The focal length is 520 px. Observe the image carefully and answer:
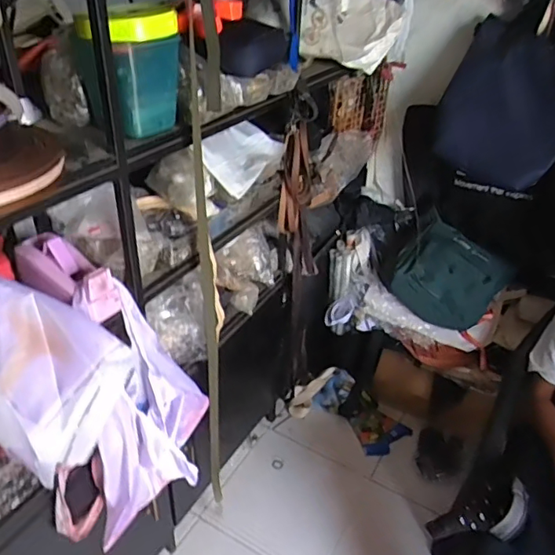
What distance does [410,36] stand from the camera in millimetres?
1444

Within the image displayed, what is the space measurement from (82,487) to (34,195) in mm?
616

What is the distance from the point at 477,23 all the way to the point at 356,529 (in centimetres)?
145.4

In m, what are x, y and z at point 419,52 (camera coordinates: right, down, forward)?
(0.398, -0.628, 1.457)

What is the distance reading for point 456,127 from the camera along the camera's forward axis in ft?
4.930

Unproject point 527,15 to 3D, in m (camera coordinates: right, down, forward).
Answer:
(0.619, -0.647, 1.278)

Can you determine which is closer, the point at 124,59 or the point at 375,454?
the point at 124,59

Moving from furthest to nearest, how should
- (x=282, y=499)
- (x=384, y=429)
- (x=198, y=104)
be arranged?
(x=384, y=429), (x=282, y=499), (x=198, y=104)

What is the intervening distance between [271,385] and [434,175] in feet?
2.987

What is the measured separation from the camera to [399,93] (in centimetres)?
154.4

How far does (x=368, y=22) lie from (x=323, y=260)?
746mm

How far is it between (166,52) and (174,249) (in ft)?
1.208

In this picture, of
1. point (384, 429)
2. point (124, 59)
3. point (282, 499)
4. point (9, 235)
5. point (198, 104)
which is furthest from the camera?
point (384, 429)

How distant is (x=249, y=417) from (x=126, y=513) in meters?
0.824

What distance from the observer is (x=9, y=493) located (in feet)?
2.931

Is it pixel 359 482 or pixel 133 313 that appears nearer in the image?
pixel 133 313

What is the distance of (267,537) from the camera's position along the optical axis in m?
1.514

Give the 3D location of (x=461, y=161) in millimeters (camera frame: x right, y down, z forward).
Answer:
(552, -347, 1551)

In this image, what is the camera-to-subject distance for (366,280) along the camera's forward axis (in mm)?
1700

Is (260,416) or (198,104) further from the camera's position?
(260,416)

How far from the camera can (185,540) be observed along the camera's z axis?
58.83 inches

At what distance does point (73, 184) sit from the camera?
0.760m

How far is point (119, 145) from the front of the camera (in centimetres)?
81.6
